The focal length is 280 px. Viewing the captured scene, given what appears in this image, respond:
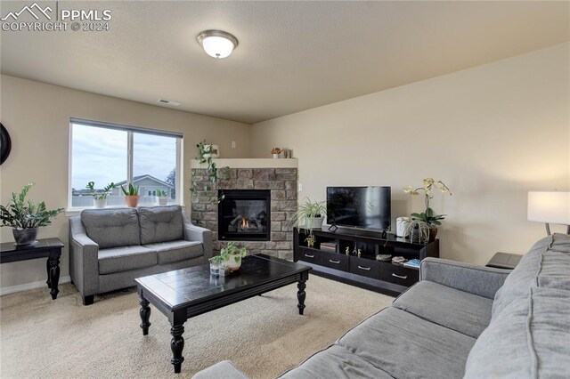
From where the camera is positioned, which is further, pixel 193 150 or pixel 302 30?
pixel 193 150

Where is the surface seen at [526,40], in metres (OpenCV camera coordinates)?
(2.07, -1.27, 2.40)

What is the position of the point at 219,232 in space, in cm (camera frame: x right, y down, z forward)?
(-108, 72, 466)

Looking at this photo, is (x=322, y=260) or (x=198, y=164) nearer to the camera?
(x=322, y=260)

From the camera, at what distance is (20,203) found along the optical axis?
118 inches

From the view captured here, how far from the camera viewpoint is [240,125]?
5.50m

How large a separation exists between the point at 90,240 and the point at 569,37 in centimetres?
487

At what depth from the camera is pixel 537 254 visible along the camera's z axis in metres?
1.43

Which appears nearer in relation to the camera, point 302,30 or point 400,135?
point 302,30

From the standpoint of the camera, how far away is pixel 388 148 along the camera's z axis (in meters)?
3.64

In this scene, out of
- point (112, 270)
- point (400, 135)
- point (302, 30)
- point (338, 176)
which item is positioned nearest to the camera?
point (302, 30)

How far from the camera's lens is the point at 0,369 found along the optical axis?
6.00ft

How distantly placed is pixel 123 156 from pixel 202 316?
109 inches

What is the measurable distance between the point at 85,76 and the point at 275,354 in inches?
136

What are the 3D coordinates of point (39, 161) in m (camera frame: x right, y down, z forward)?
(-2.94, -0.34, 3.37)

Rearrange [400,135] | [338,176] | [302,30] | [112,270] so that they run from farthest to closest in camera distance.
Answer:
[338,176] → [400,135] → [112,270] → [302,30]

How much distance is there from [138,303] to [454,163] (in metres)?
3.66

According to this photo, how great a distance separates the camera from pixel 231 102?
165 inches

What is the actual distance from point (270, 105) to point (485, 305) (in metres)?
3.63

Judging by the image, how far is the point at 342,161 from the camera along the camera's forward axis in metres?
4.13

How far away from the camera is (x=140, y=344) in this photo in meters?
2.10

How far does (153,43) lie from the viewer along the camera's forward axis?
2.42m

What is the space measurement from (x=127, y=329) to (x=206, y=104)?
10.2 feet
